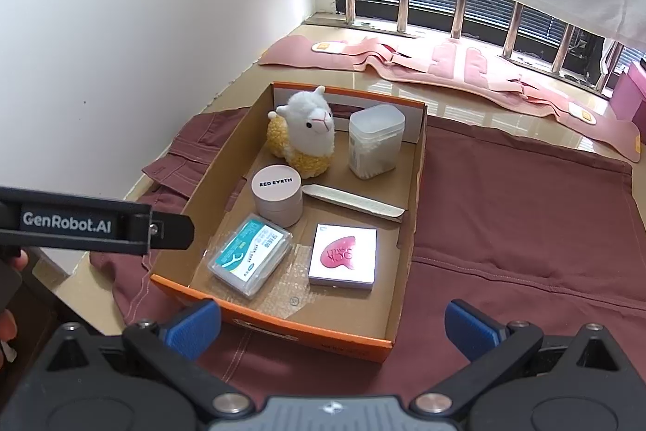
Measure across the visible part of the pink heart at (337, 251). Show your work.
Real size ≈ 3.1 cm
Endpoints: (322, 251), (352, 252)
Apparent size = √((352 − 322)² + (252 − 251)²) = 30 px
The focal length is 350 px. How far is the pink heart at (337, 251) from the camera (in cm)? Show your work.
Distance = focal length × real size ÷ apparent size = 350 × 3.1 ÷ 30 = 36.2 cm
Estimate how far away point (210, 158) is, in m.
0.472
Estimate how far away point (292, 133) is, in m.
0.388
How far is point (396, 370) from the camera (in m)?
0.303
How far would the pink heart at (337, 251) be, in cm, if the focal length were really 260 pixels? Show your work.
Distance = focal length × real size ÷ apparent size = 260 × 3.1 ÷ 30 = 26.9 cm
